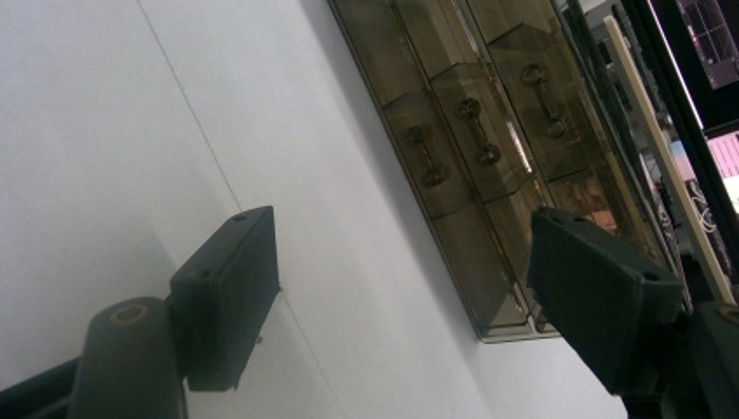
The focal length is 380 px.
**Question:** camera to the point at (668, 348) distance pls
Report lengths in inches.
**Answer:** 2.6 in.

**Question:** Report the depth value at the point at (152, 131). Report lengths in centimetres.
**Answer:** 12.5 cm.

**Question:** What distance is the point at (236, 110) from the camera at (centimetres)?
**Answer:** 15.1 cm.

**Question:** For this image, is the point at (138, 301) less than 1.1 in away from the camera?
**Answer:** No.

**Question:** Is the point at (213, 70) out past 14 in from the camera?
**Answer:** No.

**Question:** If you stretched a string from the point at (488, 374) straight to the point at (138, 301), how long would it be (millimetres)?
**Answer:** 217 mm.

